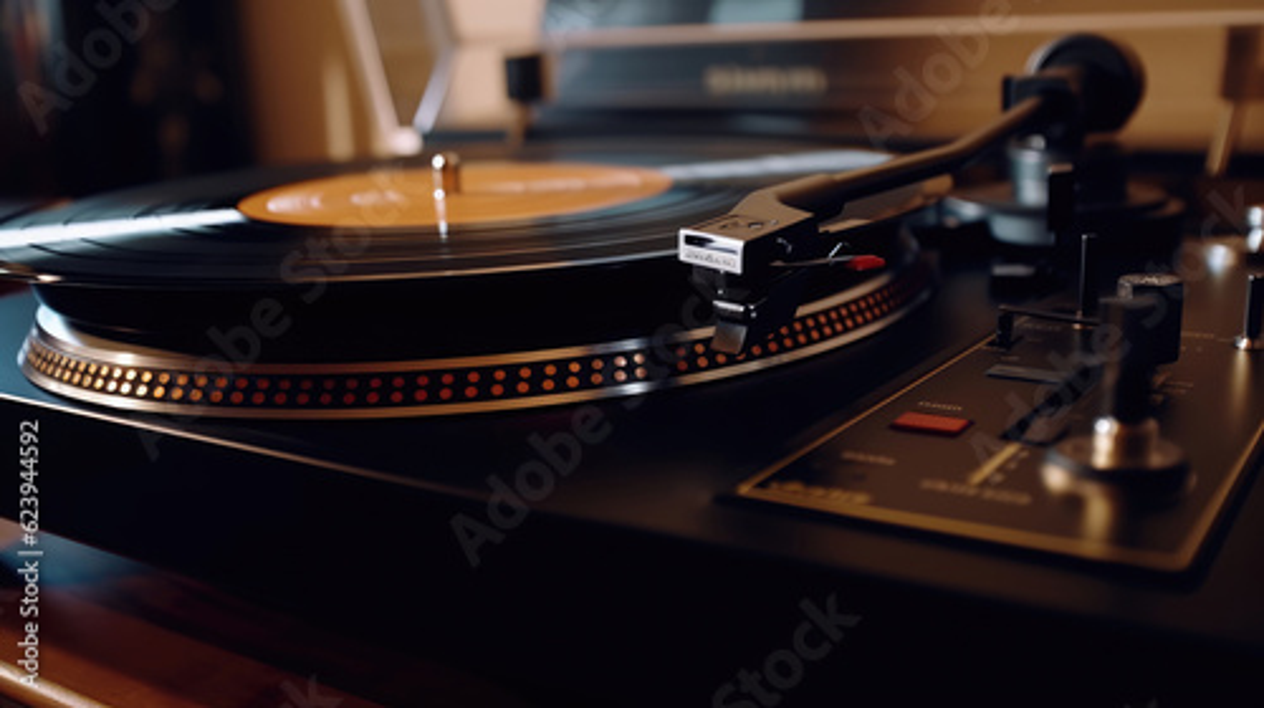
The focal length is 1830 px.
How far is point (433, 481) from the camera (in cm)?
27.5
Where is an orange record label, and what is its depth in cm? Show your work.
Position in the image: (461, 193)
Edge pixels: (238, 208), (668, 183)
Apparent span = √((668 - 238)² + (208 - 183)²) = 431 px
True span ≈ 10.0 cm
Depth = focal length × true span / apparent span = 1830 × 10.0 / 431 = 42.5 cm
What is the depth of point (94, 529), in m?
0.32
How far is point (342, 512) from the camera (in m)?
0.28
